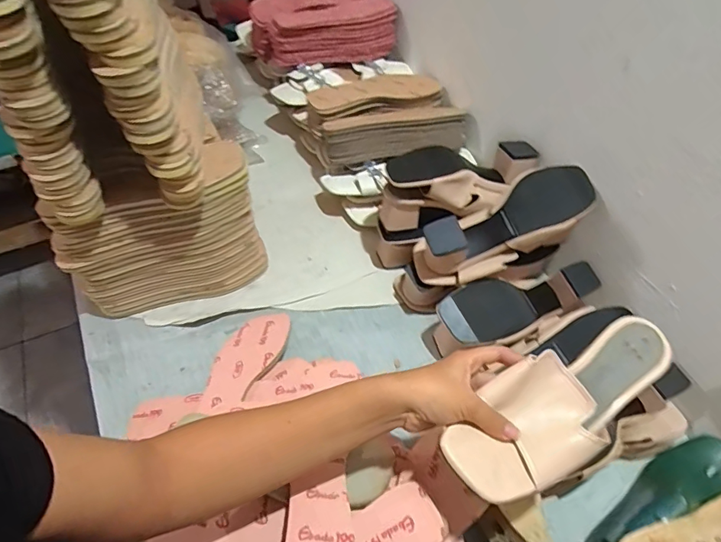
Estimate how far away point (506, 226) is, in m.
0.564
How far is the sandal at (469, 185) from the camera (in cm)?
67.9
